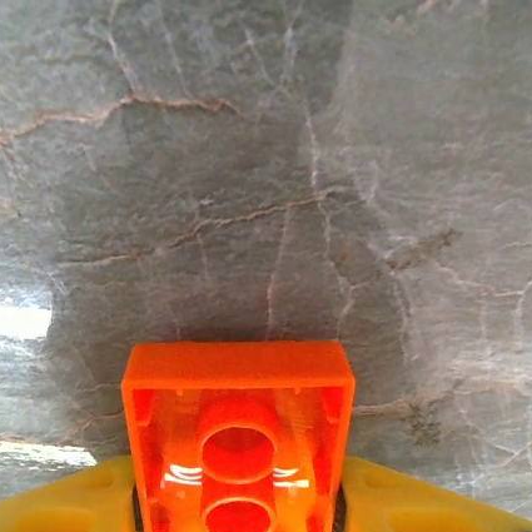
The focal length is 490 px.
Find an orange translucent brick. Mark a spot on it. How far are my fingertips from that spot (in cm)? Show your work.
Where the fingertips would meet: at (242, 480), depth ≈ 9.3 cm
Orange translucent brick: at (239, 424), depth ≈ 7.1 cm
Ahead = object depth − fingertip depth = 7.1 − 9.3 = -2.2 cm
Right of the fingertips ≈ 0.0 cm
Down from the fingertips ≈ -1.7 cm
Total distance = √(ahead² + right² + down²) = √((-2.2)² + 0.0² + (-1.7)²) = 2.8 cm
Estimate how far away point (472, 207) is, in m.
0.070
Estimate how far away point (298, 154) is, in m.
0.066
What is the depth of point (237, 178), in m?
0.067
